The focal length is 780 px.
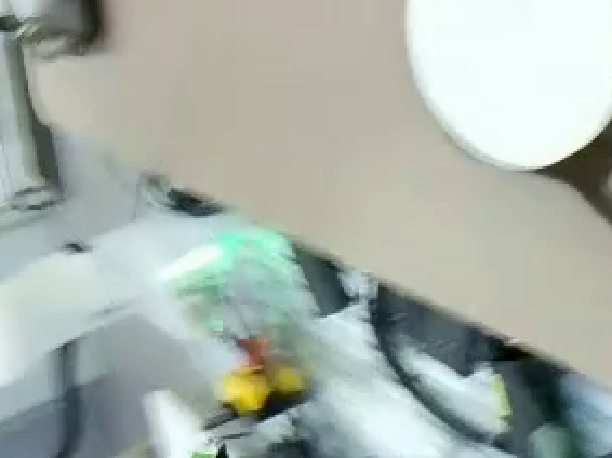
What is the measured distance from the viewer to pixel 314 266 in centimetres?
87.0

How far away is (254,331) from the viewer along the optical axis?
106.1 centimetres

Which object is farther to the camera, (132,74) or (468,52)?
(132,74)

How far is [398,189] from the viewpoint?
0.498m

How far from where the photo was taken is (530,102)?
316 mm

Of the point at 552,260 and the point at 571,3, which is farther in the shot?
the point at 552,260

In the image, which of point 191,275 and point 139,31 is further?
point 191,275

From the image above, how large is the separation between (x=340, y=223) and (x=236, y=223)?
1.489ft

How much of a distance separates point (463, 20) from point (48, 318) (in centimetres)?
74.9

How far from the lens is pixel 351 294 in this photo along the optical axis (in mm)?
854

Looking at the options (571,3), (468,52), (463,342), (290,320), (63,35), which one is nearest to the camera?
(571,3)

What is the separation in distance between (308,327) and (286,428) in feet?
0.624

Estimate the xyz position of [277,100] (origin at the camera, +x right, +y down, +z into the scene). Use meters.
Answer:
(-0.022, -0.095, 0.578)

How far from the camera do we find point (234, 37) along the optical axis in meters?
0.597

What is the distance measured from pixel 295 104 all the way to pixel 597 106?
0.301 metres

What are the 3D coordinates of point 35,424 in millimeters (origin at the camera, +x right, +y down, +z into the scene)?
(-1589, 1103, 4281)

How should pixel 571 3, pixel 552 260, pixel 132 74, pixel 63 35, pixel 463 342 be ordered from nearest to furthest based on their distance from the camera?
pixel 571 3
pixel 552 260
pixel 463 342
pixel 132 74
pixel 63 35

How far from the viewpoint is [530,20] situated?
0.302m

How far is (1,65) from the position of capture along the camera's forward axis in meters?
3.930

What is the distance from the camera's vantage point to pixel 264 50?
0.570 m

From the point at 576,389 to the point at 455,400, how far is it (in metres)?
0.165

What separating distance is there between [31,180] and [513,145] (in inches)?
168.80

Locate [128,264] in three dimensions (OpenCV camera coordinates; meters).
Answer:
(-0.228, 0.044, 0.990)
